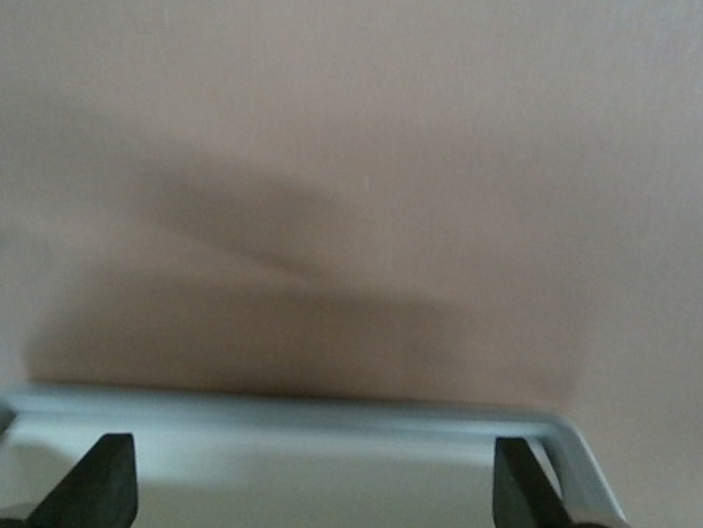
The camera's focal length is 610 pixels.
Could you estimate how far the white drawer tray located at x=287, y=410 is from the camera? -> 29 centimetres
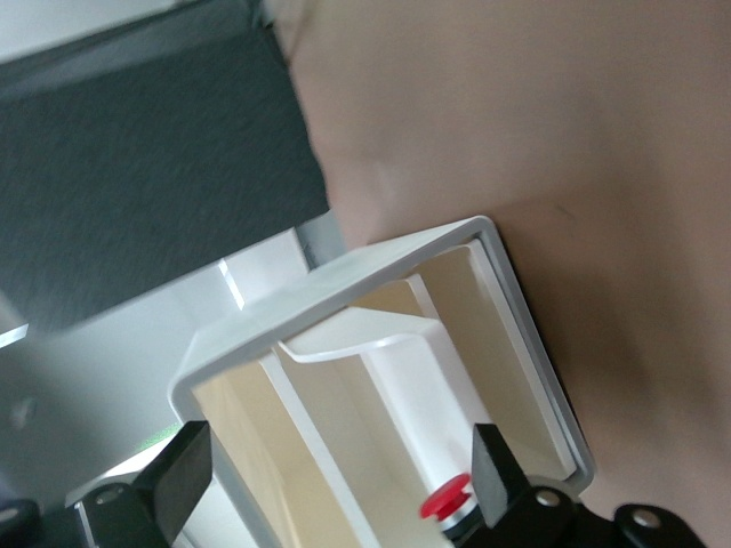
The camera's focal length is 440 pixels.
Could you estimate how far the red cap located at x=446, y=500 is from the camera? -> 26 centimetres
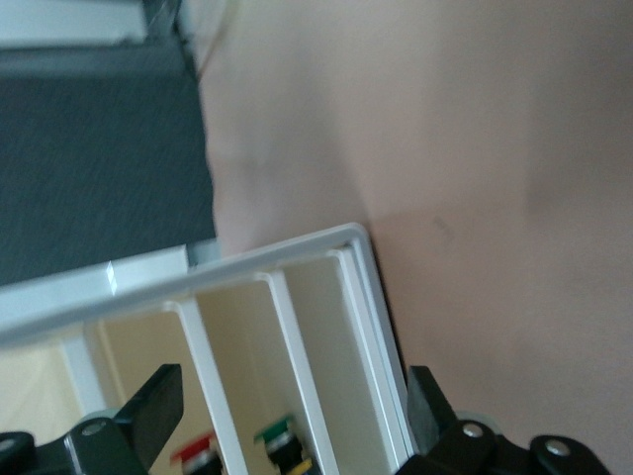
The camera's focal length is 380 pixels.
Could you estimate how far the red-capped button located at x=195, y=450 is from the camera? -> 28 centimetres
